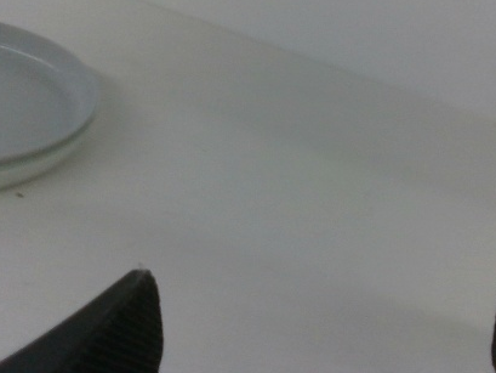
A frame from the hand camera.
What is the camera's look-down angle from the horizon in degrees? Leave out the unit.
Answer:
38
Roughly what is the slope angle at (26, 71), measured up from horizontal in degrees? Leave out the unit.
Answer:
3
